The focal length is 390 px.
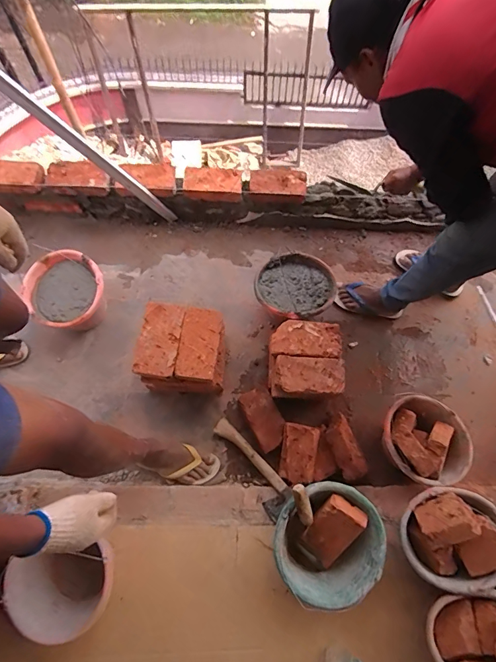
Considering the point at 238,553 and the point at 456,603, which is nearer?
the point at 456,603

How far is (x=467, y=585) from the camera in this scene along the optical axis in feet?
2.72

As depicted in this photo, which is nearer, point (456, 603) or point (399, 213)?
point (456, 603)

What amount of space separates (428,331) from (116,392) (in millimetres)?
1077

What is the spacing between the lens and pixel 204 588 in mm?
994

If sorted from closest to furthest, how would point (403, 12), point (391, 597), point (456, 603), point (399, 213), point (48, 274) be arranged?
point (403, 12), point (456, 603), point (391, 597), point (48, 274), point (399, 213)

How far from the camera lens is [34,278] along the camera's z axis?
1.24 metres

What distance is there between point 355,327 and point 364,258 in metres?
0.30

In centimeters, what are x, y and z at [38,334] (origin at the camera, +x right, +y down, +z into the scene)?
(-69.5, 1.8, 131.8)

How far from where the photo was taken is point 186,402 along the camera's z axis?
1.23 m

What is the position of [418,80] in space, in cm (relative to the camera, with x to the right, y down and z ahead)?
(32.4, -47.0, 74.9)

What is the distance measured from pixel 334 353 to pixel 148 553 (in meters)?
0.76

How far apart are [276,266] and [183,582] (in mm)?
963

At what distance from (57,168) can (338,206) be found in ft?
3.18

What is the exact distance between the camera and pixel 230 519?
1.05 metres

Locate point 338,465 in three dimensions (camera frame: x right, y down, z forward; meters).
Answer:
(0.262, 0.393, 1.081)

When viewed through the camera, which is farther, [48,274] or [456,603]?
[48,274]

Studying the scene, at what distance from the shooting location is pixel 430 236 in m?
1.48

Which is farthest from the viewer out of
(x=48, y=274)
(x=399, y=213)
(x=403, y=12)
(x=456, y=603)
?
(x=399, y=213)

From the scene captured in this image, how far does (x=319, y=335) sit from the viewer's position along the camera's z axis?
1103 mm

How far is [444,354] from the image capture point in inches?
51.09

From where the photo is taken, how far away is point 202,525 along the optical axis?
104.9 centimetres

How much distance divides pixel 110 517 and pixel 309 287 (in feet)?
2.89
